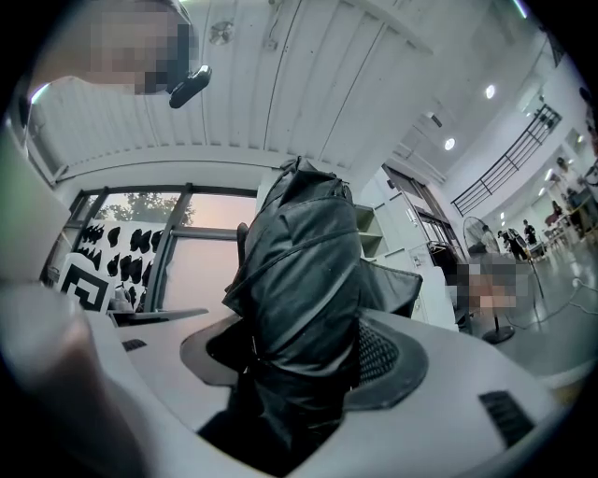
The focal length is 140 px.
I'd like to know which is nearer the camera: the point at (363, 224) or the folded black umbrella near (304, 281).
the folded black umbrella near (304, 281)
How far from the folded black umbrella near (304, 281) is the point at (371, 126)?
approx. 205.1 cm
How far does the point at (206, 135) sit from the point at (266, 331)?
approx. 205.2 cm
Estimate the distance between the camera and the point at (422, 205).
approx. 324.5 cm
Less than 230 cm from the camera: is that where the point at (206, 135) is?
yes
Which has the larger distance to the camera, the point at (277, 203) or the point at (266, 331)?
the point at (277, 203)
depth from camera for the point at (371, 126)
approx. 133.7 cm
